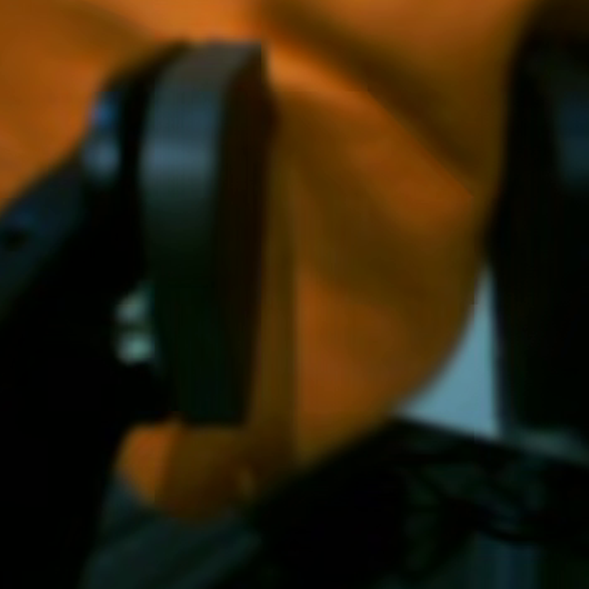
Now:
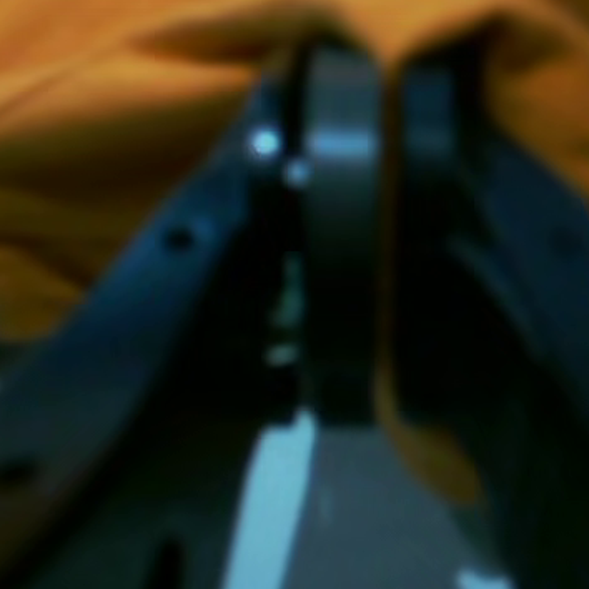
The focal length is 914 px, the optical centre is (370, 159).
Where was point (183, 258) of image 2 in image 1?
on the gripper
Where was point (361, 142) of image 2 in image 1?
moved
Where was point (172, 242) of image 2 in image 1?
on the gripper
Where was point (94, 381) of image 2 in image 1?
on the gripper
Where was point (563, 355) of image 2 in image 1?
on the gripper
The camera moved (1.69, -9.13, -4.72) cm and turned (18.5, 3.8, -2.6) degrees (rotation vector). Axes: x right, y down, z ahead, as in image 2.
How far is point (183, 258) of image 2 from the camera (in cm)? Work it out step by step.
In image 1: it moves with the camera, so can't triangulate
Estimated depth ≈ 8.1 cm
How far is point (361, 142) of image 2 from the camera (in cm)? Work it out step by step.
In image 1: it moved, so can't triangulate
Estimated depth ≈ 9.2 cm
